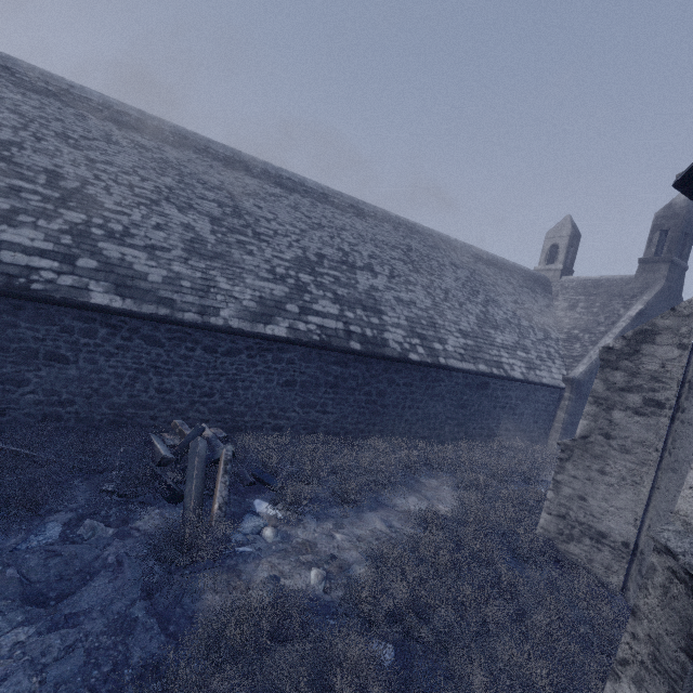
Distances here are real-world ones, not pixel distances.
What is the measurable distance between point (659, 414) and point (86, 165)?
1373 cm

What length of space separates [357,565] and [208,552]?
85.7 inches

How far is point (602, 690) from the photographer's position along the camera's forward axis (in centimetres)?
352

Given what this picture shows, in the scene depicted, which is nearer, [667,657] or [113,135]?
[667,657]

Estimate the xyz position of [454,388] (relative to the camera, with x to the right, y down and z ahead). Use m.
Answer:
(3.56, 1.38, 11.45)

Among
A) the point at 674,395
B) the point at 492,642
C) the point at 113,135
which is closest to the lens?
the point at 492,642

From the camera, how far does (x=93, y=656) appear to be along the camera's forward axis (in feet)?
10.5

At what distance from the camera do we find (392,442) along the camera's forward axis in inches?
406

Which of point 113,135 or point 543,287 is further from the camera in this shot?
point 543,287

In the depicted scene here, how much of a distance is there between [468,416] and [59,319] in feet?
37.6

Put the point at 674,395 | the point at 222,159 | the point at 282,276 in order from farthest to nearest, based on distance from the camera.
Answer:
the point at 222,159 > the point at 282,276 > the point at 674,395

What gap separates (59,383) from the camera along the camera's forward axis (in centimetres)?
675

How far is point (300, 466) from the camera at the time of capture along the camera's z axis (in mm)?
7133

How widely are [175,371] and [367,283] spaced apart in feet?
21.8

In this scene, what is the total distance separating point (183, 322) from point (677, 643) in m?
8.23

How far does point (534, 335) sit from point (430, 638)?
14.4m

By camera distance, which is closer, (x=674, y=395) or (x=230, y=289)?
(x=674, y=395)

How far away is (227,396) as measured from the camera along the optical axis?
27.0 feet

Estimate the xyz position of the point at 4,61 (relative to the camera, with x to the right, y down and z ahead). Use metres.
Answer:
(-9.95, -8.31, 10.09)

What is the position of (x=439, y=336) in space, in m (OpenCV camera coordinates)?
(3.14, -0.35, 11.77)

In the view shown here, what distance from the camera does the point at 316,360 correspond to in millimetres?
9094

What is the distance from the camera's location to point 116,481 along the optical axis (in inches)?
213

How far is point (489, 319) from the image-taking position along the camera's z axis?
567 inches
